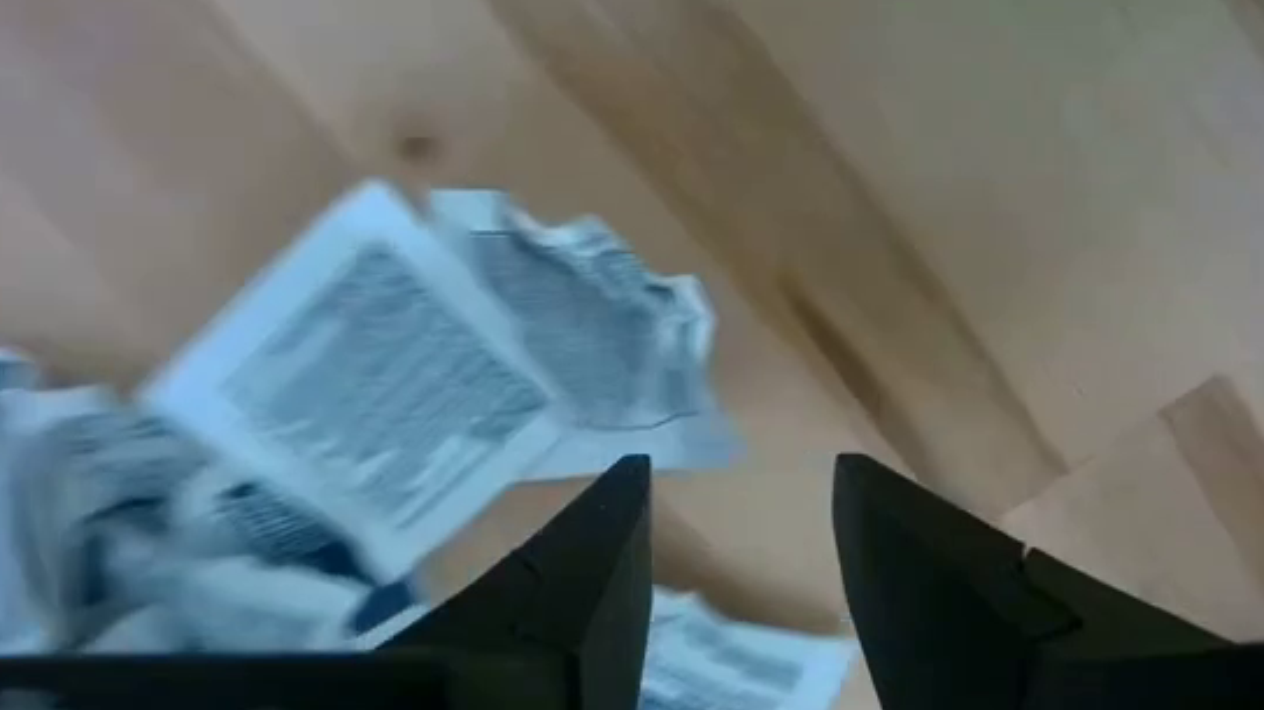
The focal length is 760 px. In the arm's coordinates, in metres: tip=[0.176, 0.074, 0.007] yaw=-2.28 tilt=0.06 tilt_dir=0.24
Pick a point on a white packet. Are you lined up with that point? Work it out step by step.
White packet: at (741, 685)
Where the gripper would land: (757, 430)
Gap right in the image ≈ -0.002 m
Gap up in the image ≈ -0.049 m
Image right, in the arm's axes = (cos(yaw), sin(yaw)) = (cos(-2.28), sin(-2.28)) = (-0.651, -0.759)
Image up, in the arm's axes = (-sin(yaw), cos(yaw)) = (0.759, -0.651)
Move = gap right × image right + gap up × image up = -0.002 × (-0.651, -0.759) + (-0.049) × (0.759, -0.651) = (-0.036, 0.033) m
Goal = tip + move = (0.176, 0.074) + (-0.036, 0.033) = (0.140, 0.107) m
Distance to move = √((-0.036)² + 0.033²) = 0.049 m
Lined up (within 0.02 m)? 0.049 ≥ 0.02, so no
